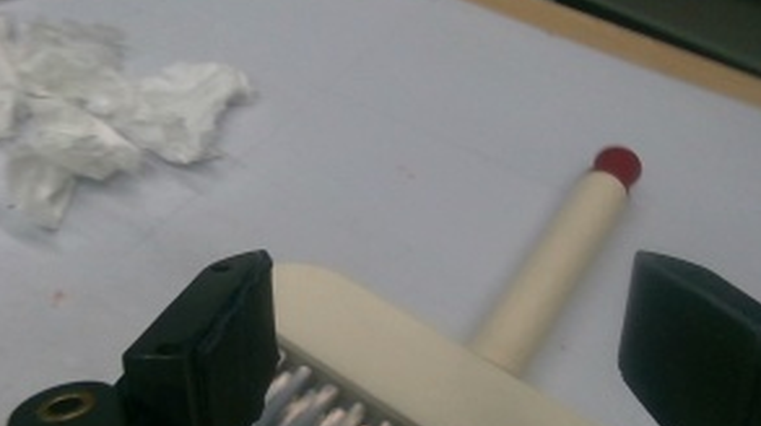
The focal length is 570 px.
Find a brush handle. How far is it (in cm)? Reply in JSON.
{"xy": [520, 318], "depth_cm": 20.4}
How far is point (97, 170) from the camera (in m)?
0.22
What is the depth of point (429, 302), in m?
0.21
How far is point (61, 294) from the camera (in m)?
0.19
